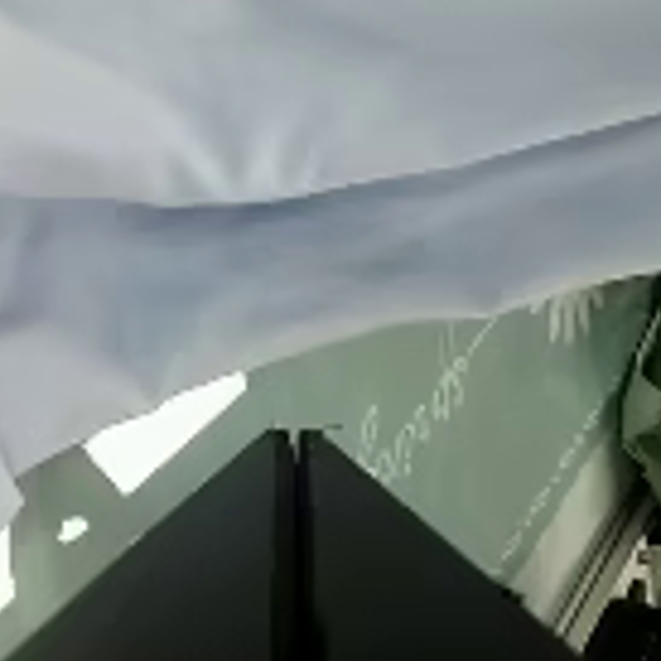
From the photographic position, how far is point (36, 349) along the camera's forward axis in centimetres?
30.7

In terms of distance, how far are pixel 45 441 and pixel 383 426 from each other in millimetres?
174

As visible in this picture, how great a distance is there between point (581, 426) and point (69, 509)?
1.185ft

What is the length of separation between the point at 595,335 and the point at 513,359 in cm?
9.8

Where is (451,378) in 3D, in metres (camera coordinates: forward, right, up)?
(0.501, 0.052, -0.021)

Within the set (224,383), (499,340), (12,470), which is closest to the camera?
(12,470)

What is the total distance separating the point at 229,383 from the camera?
0.377 metres

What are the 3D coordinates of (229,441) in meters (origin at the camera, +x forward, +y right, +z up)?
(0.381, -0.033, -0.036)

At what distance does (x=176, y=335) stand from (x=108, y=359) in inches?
0.99

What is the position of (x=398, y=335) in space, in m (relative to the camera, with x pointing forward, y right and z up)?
(0.461, 0.027, -0.002)

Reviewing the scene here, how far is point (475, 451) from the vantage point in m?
0.525

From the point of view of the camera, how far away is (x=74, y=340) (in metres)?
0.316

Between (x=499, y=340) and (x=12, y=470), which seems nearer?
(x=12, y=470)

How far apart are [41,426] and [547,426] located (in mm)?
333

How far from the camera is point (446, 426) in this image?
0.501 metres

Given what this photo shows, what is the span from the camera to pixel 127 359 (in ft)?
1.091

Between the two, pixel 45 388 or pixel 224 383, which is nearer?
pixel 45 388

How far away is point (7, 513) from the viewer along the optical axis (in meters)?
0.304

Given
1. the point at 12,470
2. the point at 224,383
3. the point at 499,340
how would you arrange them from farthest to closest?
the point at 499,340 → the point at 224,383 → the point at 12,470

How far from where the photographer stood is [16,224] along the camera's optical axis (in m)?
0.300

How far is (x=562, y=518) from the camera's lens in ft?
2.001

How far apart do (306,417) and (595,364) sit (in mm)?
265

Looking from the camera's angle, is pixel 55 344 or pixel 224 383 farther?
pixel 224 383
